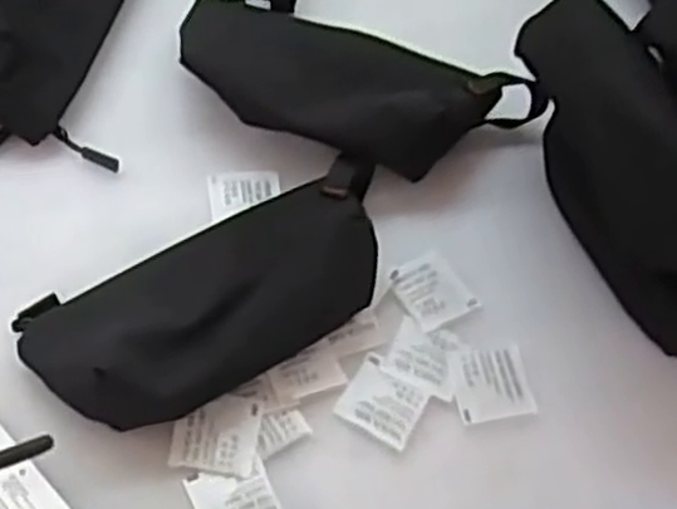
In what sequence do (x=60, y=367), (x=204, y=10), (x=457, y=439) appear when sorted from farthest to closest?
(x=204, y=10), (x=457, y=439), (x=60, y=367)

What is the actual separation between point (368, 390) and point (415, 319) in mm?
51

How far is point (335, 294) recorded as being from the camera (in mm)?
470

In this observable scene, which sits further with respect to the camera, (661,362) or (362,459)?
(661,362)

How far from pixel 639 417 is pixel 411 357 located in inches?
4.72

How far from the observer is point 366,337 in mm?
488

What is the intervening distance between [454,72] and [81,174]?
0.23m

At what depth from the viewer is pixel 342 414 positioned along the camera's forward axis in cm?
46.4

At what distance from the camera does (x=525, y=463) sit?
1.544 feet

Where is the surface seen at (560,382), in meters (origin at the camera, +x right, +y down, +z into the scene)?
(0.115, 0.068, 0.490)

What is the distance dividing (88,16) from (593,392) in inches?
14.55

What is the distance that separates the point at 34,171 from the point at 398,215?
0.21 m

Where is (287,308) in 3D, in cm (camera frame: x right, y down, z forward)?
(-2.6, 2.7, 45.5)

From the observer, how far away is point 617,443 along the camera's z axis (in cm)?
48.2

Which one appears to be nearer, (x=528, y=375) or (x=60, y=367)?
(x=60, y=367)

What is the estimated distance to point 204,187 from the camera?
52.4 centimetres

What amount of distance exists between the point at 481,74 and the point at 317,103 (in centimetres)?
10.7

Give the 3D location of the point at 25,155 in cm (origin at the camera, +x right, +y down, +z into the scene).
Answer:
(-18.5, -5.9, 51.8)

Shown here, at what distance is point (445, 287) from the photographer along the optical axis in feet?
1.68

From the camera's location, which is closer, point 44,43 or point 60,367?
point 60,367

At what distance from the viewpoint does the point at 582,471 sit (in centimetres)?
47.3

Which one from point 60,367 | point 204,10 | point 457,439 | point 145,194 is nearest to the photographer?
point 60,367

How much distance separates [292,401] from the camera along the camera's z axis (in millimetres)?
459
